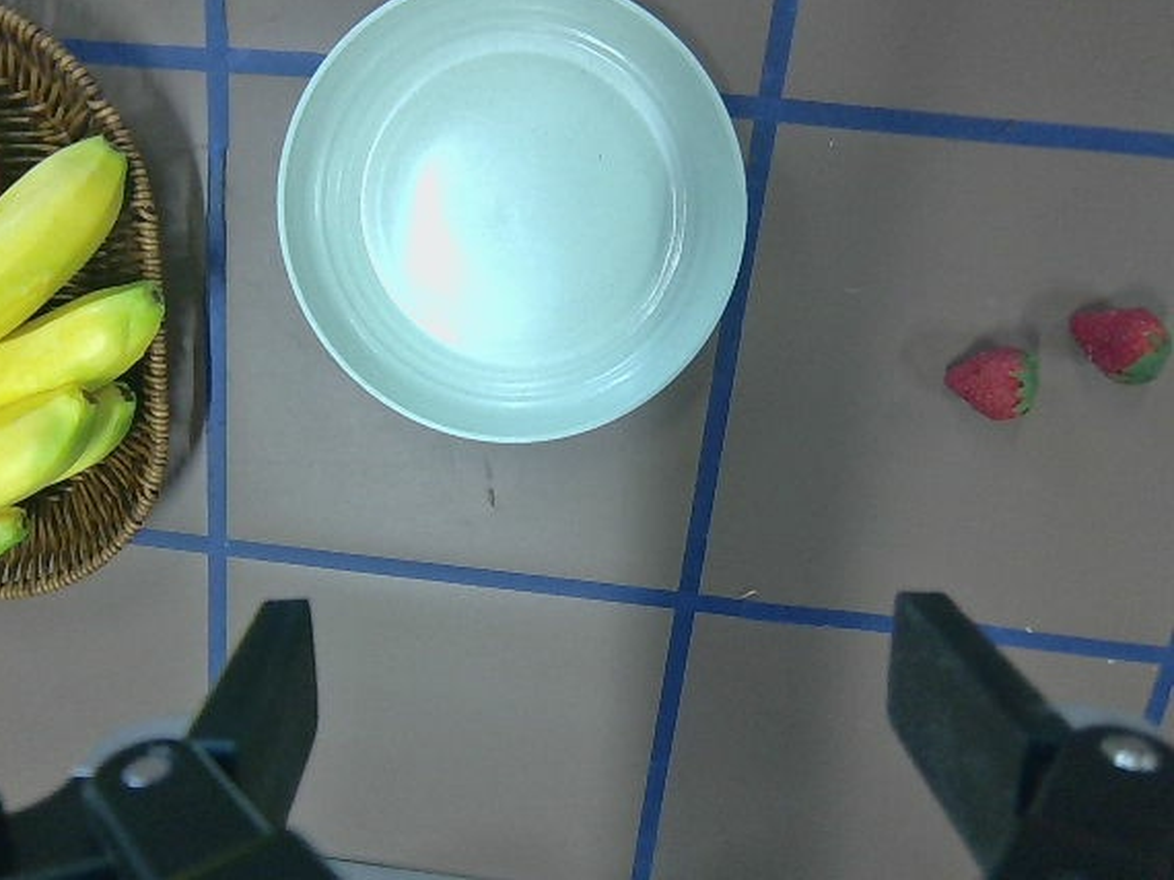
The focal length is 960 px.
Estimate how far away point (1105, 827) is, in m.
0.09
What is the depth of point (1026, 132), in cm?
40.4
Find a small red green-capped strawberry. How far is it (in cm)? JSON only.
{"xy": [1125, 343], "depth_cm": 39.9}
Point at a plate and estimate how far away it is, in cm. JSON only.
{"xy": [511, 205], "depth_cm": 42.4}
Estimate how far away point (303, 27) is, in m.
0.41
